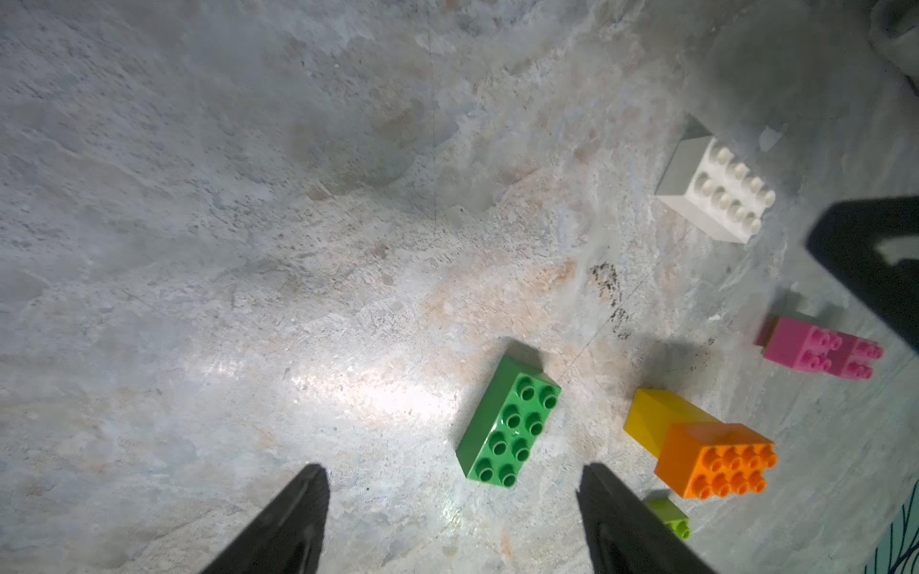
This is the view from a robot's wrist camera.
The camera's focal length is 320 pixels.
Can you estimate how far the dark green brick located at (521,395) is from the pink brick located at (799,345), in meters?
0.219 m
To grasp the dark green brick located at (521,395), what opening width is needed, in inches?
1.4 in
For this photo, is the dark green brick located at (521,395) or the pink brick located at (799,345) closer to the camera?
The dark green brick
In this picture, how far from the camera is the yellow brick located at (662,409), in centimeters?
21.3 cm
